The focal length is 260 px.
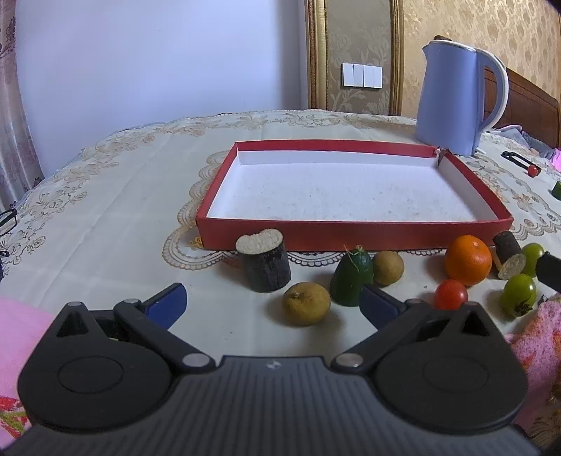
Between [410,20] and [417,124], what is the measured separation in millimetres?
737

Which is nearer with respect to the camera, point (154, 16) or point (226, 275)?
point (226, 275)

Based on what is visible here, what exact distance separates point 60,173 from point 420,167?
0.69 m

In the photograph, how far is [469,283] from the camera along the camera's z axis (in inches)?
6.21

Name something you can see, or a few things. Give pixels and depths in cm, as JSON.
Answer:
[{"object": "small brown fruit", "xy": [387, 267], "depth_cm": 17.0}, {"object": "yellow-brown fruit", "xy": [307, 303], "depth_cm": 14.5}, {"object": "red tray", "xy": [351, 234], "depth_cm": 19.9}, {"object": "green fruit", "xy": [351, 279], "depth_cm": 15.9}, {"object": "red tomato", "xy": [451, 294], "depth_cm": 14.1}]

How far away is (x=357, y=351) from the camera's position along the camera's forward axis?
6.4cm

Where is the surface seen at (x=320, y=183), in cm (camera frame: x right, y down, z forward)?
(5.6, -4.6, 30.5)

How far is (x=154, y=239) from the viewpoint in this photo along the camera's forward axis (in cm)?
23.4

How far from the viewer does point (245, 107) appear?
90.8cm

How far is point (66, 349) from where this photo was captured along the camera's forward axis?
5.0 cm

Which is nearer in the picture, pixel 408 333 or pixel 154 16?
pixel 408 333

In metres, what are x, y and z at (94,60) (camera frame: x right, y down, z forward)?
(-0.681, -0.616, 0.674)

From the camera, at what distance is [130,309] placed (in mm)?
84

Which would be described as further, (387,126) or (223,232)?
(387,126)

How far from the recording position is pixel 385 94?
87.0cm

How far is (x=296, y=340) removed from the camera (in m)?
0.15

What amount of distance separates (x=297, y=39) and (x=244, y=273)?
935 mm

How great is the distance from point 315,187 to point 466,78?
38.9 centimetres
